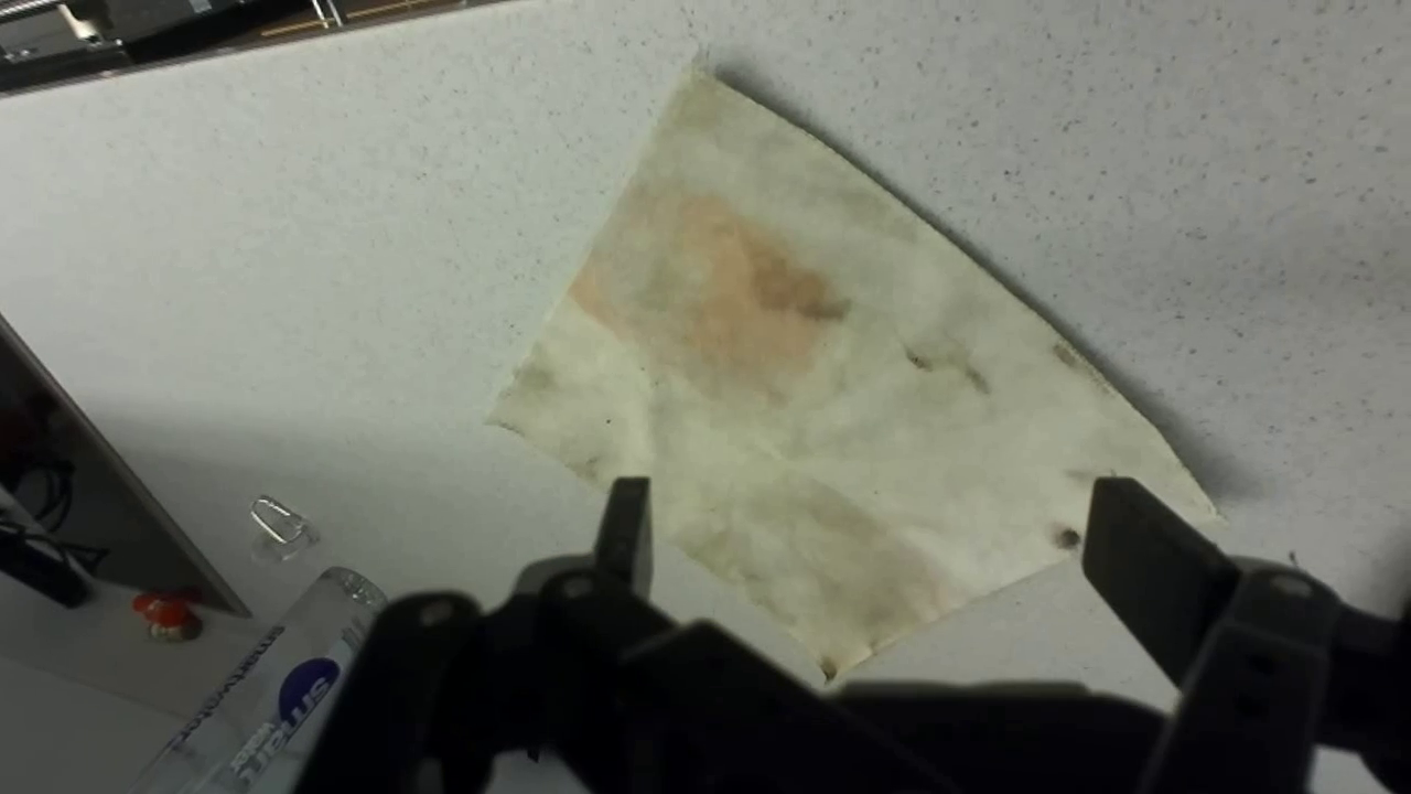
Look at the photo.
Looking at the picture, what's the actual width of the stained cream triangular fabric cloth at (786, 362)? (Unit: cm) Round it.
28 cm
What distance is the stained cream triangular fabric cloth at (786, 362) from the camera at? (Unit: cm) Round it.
41 cm
